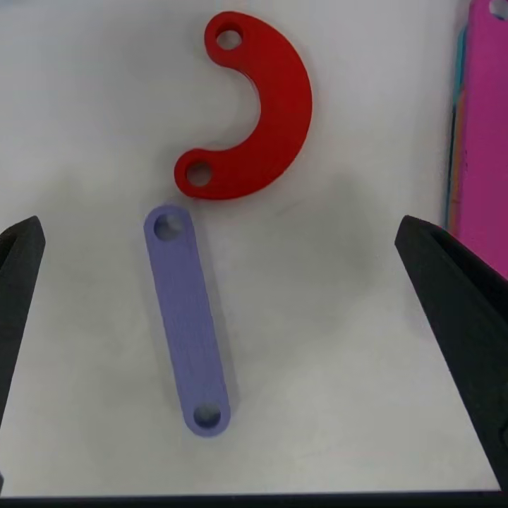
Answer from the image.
What's the spatial distance between the long pink bar near column 487, row 133 and the short purple bar near column 186, row 324? [inches] Answer: 5 inches
how long is the short purple bar near column 186, row 324 actually, not in the image
[inches] Answer: 3 inches
